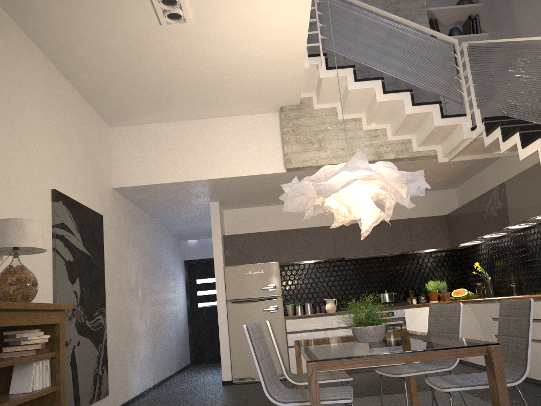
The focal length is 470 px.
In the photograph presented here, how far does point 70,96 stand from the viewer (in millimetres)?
5074

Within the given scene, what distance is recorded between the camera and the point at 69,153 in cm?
488

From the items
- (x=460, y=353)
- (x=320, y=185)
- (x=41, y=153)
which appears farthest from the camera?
(x=41, y=153)

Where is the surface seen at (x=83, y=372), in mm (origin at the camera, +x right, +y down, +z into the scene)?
(-1814, 1646, 4533)

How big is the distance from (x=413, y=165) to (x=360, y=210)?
11.4 feet

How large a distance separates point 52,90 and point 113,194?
5.88ft

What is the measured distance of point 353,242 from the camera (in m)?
7.46

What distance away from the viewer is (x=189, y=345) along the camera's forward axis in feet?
33.2

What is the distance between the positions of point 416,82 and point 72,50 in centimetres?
351

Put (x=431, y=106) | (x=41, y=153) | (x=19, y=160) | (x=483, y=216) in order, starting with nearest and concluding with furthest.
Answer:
(x=19, y=160), (x=41, y=153), (x=431, y=106), (x=483, y=216)

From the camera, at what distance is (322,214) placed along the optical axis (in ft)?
26.0

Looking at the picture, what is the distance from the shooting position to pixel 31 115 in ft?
13.6

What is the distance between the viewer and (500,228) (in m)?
5.80

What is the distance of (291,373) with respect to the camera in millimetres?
3705

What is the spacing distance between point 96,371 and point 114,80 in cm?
307

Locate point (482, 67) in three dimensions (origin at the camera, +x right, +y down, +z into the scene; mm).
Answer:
(2085, -1323, 4739)

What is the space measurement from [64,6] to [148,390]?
507 cm

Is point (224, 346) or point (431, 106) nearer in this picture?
point (431, 106)

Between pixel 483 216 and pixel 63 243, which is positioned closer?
pixel 63 243

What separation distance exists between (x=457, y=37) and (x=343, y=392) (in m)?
5.40

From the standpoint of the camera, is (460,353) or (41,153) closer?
(460,353)

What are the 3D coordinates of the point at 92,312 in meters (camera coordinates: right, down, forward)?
(-1.86, 1.15, 4.92)

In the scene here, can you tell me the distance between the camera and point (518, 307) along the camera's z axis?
287 centimetres
